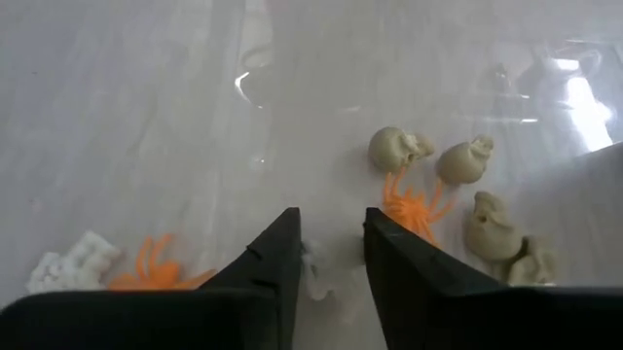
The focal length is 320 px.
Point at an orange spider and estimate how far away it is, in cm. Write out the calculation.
Position in the image: (407, 210)
Endpoints: (384, 194), (443, 215)
Size in pixels = sqrt((443 - 384)^2 + (215 - 194)^2) = 63 px
Real size ≈ 2.2 cm
Distance from the camera = focal length * real size / size in pixels = 320 * 2.2 / 63 = 11.2 cm
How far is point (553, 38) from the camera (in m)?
0.159
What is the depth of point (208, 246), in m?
0.100
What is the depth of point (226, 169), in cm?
11.0
